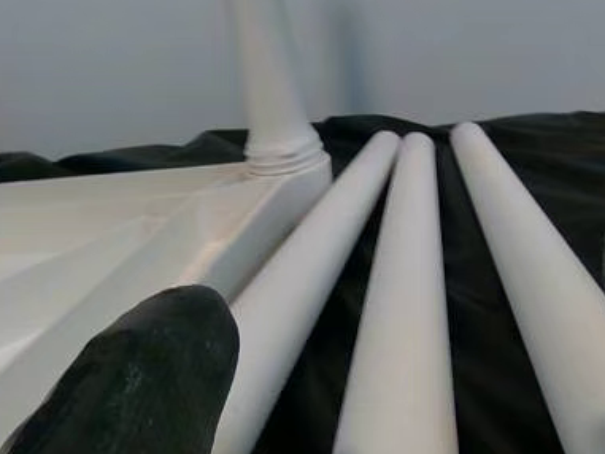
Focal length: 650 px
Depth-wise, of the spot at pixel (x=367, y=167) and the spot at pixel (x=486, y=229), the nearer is the spot at pixel (x=486, y=229).
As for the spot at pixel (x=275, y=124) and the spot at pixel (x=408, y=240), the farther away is the spot at pixel (x=275, y=124).
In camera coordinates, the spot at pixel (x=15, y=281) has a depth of 34.3 cm.
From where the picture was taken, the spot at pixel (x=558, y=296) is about 19.7 cm away.
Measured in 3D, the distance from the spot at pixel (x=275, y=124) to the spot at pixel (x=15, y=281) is 17.0 cm.
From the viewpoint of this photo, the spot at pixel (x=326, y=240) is 29.7 cm away.
